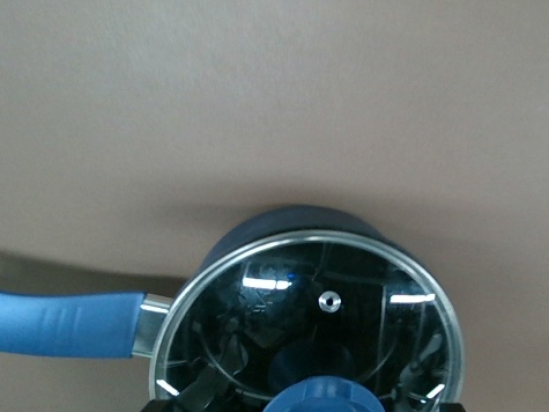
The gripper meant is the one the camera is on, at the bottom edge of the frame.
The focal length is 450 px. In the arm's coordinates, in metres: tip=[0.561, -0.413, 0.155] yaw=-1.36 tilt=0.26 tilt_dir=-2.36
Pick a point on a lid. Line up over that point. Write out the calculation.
Lid: at (298, 306)
Spot straight below the gripper: (295, 315)
Gap right in the image ≈ 0.002 m
Gap up in the image ≈ 0.005 m
Image right, in the arm's axes = (cos(yaw), sin(yaw)) = (cos(-1.36), sin(-1.36)) = (0.209, -0.978)
Image up, in the arm's axes = (-sin(yaw), cos(yaw)) = (0.978, 0.209)
Move = gap right × image right + gap up × image up = 0.002 × (0.209, -0.978) + 0.005 × (0.978, 0.209) = (0.005, -0.001) m
New position = tip + move = (0.561, -0.413) + (0.005, -0.001) = (0.566, -0.414) m
Length of the move = √(0.005² + (-0.001)²) = 0.005 m
Lined up before the move (within 0.02 m)? 0.005 < 0.02, so yes
